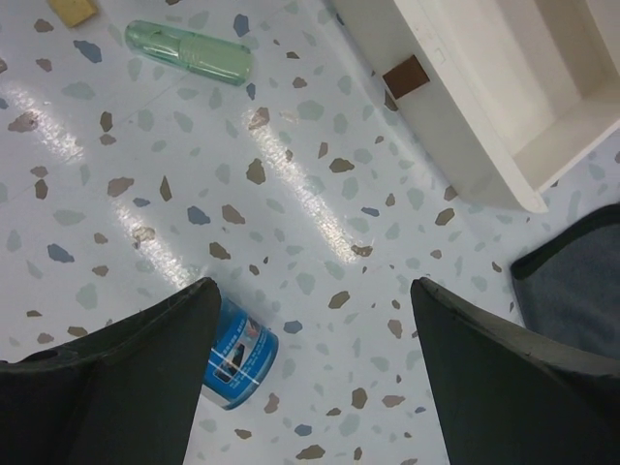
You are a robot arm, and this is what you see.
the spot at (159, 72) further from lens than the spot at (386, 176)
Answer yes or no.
no
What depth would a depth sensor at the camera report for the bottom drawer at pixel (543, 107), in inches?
I'd say 13.1 inches.
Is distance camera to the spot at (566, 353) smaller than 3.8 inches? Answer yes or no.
yes
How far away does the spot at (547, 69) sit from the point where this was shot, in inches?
Around 12.9 inches.
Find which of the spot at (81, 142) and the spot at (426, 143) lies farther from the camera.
The spot at (426, 143) is further away.
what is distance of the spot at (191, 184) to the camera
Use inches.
Maybe 11.4 inches.
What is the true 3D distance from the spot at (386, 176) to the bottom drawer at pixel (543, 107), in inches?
Around 6.2 inches.
